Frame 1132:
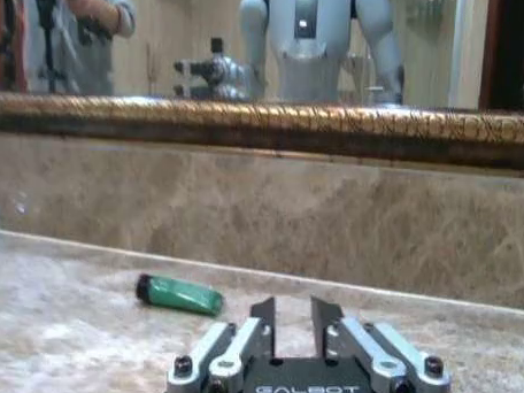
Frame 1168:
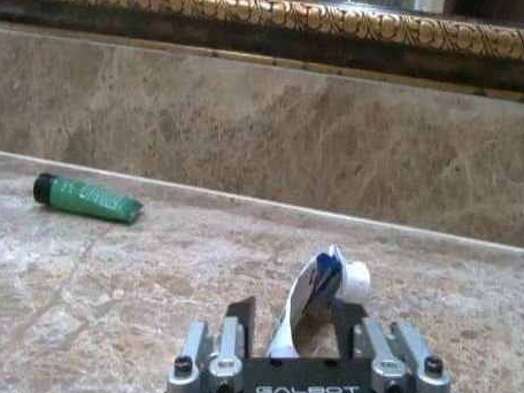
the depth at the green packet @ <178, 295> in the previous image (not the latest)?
Around 17.0 inches.
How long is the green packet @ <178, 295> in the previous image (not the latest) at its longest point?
About 4.0 inches.
